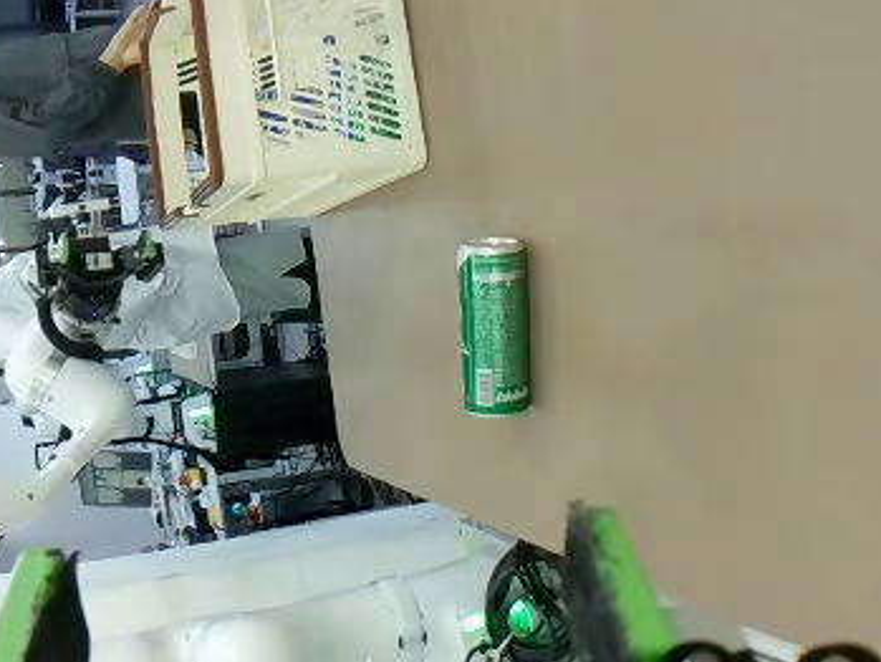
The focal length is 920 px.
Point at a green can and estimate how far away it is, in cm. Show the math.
Pixel: (493, 266)
Endpoints: (491, 238), (498, 415)
Span in pixels = sqrt((498 - 491)^2 + (415 - 238)^2) = 177 px
Physical span ≈ 13.3 cm
Depth = focal length * physical span / span in pixels = 920 * 13.3 / 177 = 69.1 cm
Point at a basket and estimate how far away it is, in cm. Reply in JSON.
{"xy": [273, 39], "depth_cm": 79.0}
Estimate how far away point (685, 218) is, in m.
0.505
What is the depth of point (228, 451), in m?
3.132
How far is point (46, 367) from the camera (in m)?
1.146
